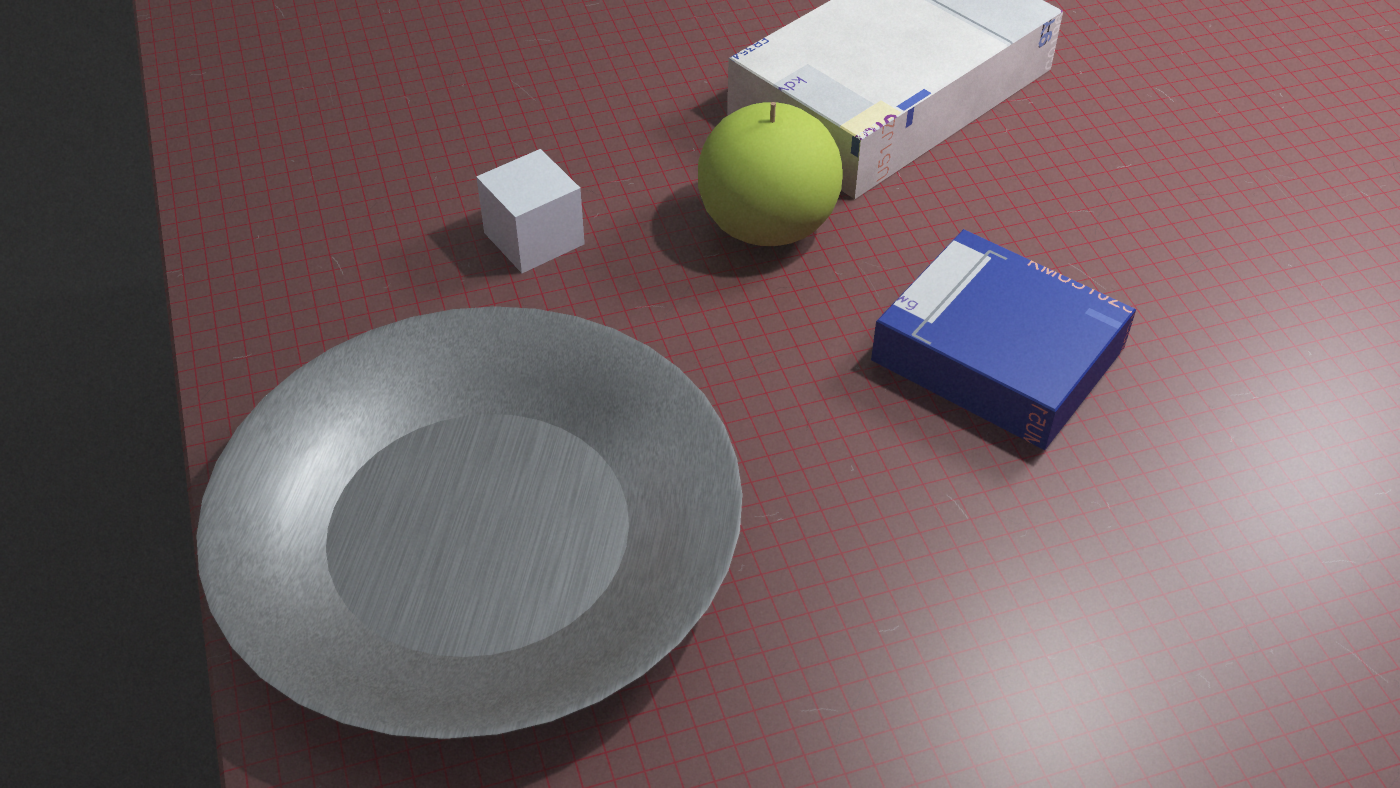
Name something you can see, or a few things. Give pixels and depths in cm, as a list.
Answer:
- plate (469,522): 62.0 cm

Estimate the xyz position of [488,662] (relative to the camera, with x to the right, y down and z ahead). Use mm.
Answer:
(-82, 104, 573)

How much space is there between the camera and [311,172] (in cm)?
77.7

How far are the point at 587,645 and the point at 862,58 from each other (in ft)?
1.197

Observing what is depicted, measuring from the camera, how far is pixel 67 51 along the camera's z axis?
1974 millimetres

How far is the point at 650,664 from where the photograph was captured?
551 mm

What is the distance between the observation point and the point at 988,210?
75.9 cm

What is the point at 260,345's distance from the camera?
2.276ft

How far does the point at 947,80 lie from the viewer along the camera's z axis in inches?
30.17

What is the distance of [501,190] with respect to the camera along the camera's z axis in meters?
0.712

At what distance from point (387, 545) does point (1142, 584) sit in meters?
0.309

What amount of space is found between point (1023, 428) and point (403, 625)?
27.7cm

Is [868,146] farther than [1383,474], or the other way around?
[868,146]

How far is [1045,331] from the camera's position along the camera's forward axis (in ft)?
2.176

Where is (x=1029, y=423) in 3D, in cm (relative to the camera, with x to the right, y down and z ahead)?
(14.3, 1.3, 64.7)

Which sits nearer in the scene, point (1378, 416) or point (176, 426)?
point (1378, 416)

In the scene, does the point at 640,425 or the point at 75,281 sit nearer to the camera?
the point at 640,425

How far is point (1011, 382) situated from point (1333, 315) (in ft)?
0.600
